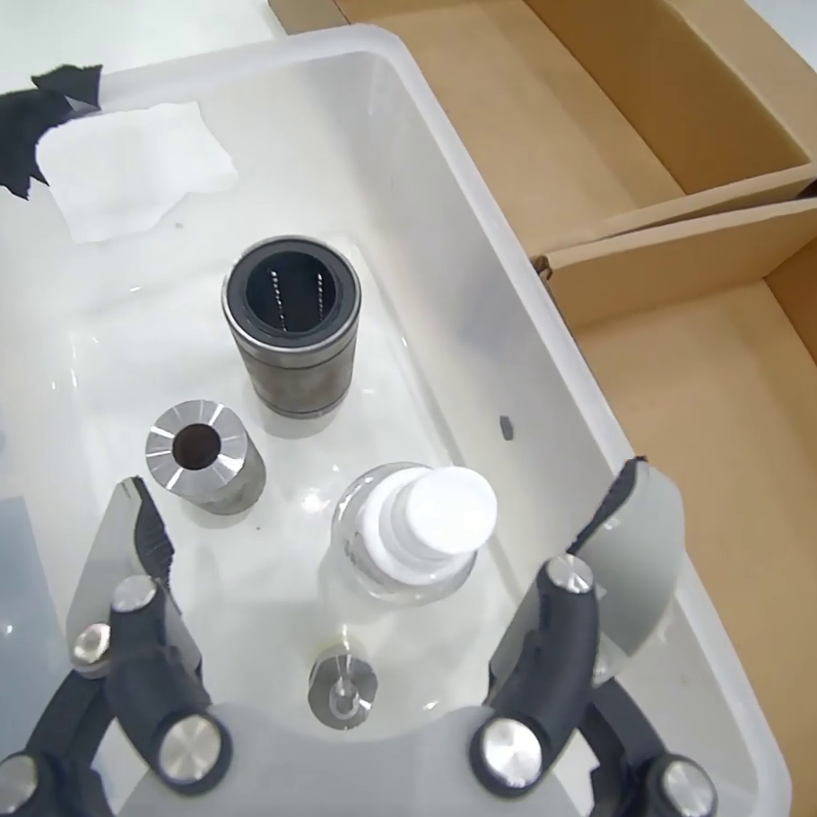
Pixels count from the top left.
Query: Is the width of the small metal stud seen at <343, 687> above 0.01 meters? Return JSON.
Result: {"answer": true}
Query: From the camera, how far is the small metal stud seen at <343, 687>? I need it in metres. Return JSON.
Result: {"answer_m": 0.149}
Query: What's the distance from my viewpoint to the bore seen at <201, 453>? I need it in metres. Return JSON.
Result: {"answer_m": 0.171}
